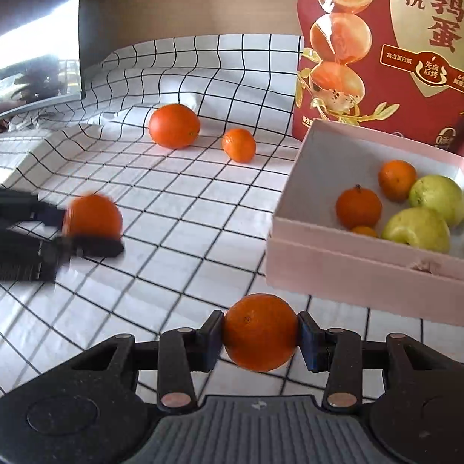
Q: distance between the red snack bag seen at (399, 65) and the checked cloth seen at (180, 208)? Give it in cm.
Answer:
29.5 cm
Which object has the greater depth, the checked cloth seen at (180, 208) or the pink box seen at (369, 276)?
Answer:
the checked cloth
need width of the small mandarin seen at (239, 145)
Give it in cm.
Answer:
4.4 cm
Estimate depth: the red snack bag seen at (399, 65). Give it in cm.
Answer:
23.6 cm
